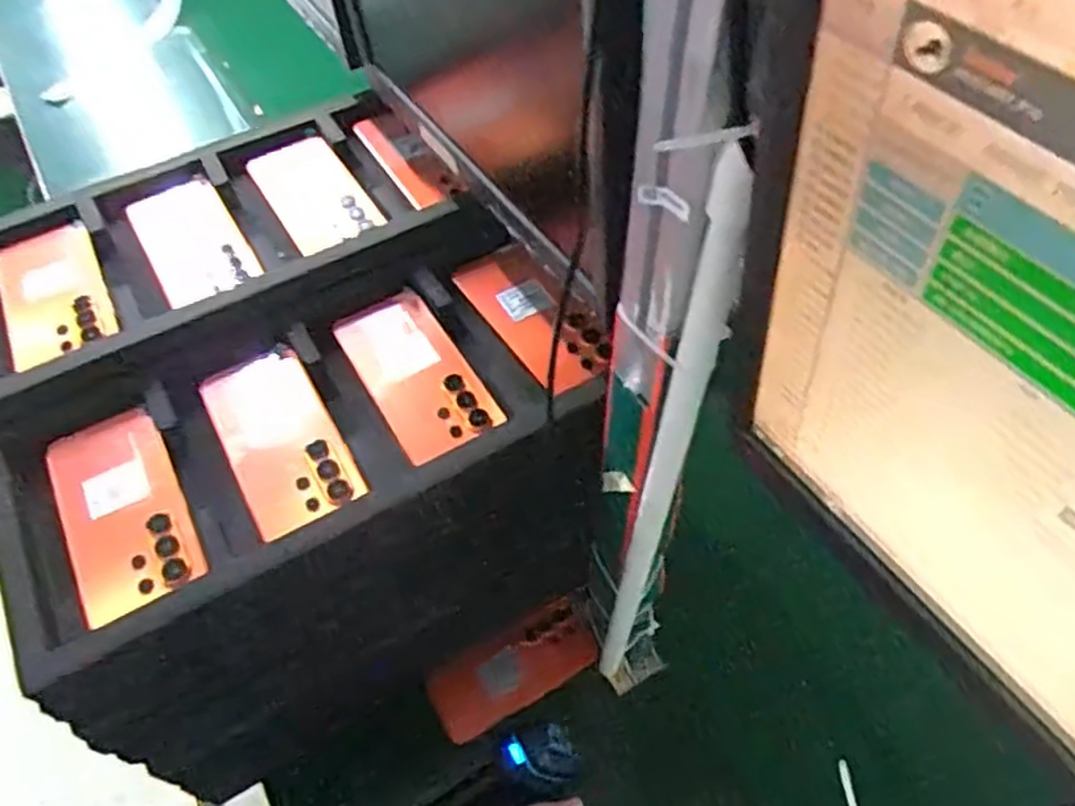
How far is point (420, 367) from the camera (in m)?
0.614
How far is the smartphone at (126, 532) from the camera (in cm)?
53.4
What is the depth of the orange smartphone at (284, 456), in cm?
58.0
